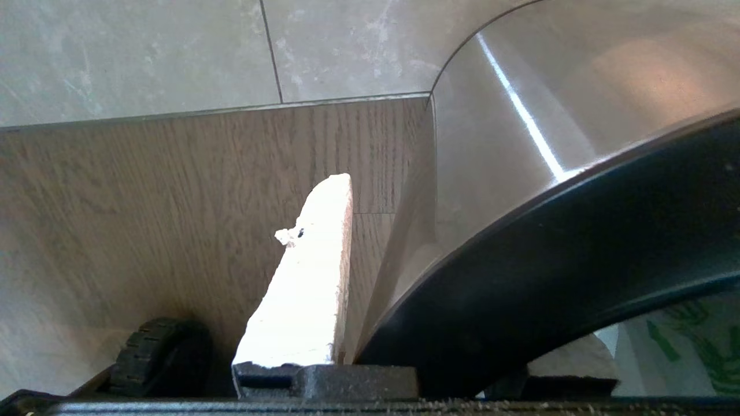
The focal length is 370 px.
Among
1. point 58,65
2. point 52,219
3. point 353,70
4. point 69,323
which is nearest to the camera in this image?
point 353,70

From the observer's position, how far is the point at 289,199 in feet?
1.489

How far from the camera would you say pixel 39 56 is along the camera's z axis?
1.457ft

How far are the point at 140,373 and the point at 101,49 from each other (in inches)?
16.04

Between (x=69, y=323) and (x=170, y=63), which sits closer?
(x=170, y=63)

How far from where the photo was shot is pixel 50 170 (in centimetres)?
51.5

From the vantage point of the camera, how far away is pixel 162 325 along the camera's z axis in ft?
1.827

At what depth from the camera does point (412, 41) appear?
0.354 m

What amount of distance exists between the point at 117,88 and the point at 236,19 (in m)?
0.181

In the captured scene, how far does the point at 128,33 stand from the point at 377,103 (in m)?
0.287

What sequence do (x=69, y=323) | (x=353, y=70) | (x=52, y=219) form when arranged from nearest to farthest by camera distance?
1. (x=353, y=70)
2. (x=52, y=219)
3. (x=69, y=323)

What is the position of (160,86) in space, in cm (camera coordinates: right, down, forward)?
(-24.2, -14.3, 42.8)

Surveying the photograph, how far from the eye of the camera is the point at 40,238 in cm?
57.9

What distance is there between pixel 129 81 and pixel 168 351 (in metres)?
0.370

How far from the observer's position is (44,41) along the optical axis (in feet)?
1.426

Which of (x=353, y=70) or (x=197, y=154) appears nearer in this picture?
(x=353, y=70)

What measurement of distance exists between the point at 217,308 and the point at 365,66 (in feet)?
1.365

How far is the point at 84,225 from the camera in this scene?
1.794 ft

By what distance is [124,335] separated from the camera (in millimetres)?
654

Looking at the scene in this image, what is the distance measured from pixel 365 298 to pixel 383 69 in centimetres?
28.0

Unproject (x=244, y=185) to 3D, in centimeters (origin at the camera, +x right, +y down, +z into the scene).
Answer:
(-15.5, -3.1, 45.9)

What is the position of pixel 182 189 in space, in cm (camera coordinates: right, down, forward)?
(-24.2, -2.8, 48.0)
